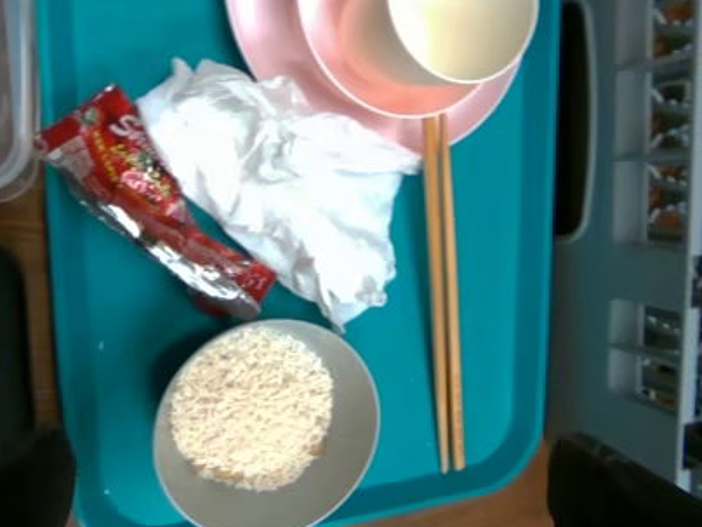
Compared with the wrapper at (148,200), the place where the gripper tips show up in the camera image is lower.
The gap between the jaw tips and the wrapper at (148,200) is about 22 centimetres.
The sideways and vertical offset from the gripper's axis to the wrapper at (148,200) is 8 centimetres left and 3 centimetres down.
